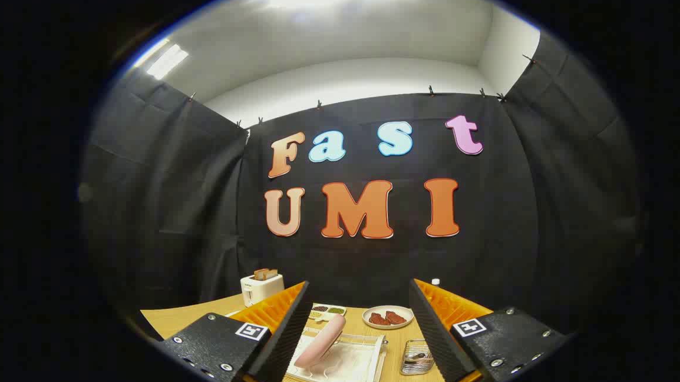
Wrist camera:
The white plate near (388, 317) sits 538 millimetres from the camera.
The camera depth at the compartment tray near (327, 310) is 639 millimetres.
In camera coordinates, the white toaster near (261, 287) has a depth of 603 millimetres.
Of pixel (465, 239) and pixel (307, 221), nearest the camera position is pixel (465, 239).
The real-world distance between the compartment tray near (327, 310) and the white toaster near (261, 287) is approximately 288 millimetres.
The distance from the camera to pixel (285, 170) exceeds that to pixel (410, 310) by 551 millimetres.
Pixel (421, 145) sits 894 millimetres from the camera.
